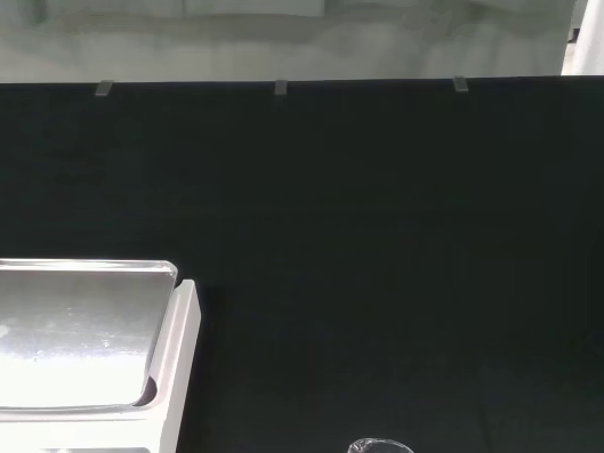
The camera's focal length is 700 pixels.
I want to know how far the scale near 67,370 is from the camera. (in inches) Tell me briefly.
The estimated depth of the scale near 67,370 from the camera is 21.4 inches.
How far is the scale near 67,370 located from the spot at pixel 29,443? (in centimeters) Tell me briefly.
The scale near 67,370 and the spot at pixel 29,443 are 5.9 centimeters apart.
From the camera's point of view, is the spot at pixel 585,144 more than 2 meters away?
no
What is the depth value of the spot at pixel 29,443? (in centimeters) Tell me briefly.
From the viewpoint of this photo, the spot at pixel 29,443 is 51.3 centimeters away.
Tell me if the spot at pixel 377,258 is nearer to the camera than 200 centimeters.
yes
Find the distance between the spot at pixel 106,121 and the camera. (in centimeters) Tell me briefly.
In camera coordinates, the spot at pixel 106,121 has a depth of 97.2 centimeters.
